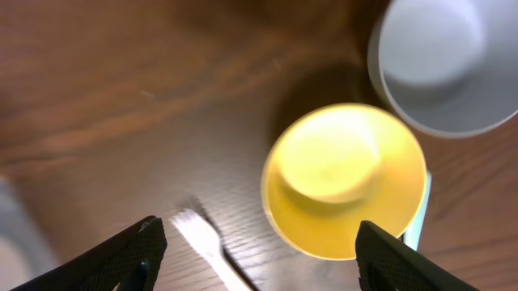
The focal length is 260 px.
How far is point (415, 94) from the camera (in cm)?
22.0
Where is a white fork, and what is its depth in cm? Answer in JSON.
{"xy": [200, 234], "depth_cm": 24.1}
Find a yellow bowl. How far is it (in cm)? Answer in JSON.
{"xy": [316, 217], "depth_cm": 23.1}
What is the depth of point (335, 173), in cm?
23.1
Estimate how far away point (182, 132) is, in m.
0.223
